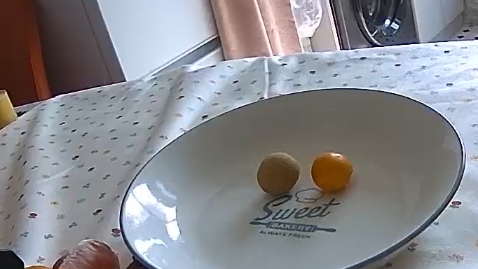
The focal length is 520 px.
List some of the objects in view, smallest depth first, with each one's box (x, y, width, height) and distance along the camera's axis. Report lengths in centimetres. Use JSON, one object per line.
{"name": "small orange fruit", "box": [310, 152, 43, 40], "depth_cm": 31.9}
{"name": "brown round fruit", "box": [257, 152, 43, 44], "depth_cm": 33.4}

